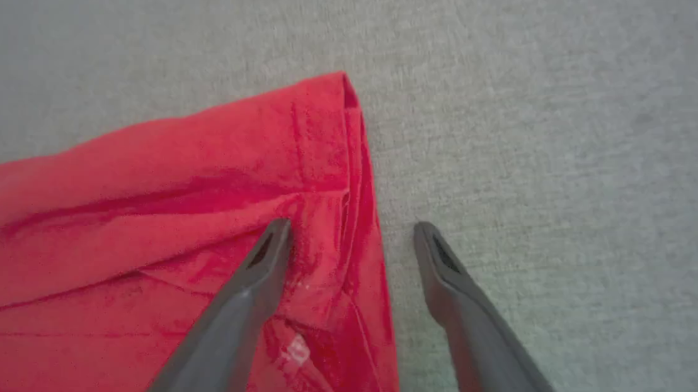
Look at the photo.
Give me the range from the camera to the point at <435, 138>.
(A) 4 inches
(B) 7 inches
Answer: A
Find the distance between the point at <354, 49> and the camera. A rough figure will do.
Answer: 5 inches.
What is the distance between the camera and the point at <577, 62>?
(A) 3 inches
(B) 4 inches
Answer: B
